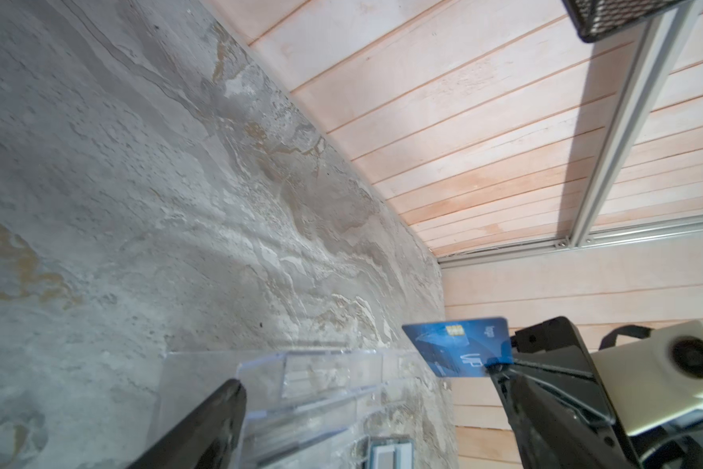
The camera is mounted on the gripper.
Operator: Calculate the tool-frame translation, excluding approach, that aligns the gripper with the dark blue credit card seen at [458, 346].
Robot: 51 mm to the right, 37 mm down.
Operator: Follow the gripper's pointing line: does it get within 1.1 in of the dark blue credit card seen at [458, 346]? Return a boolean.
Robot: False
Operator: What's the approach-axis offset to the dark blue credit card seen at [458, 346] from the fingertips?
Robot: 52 mm.
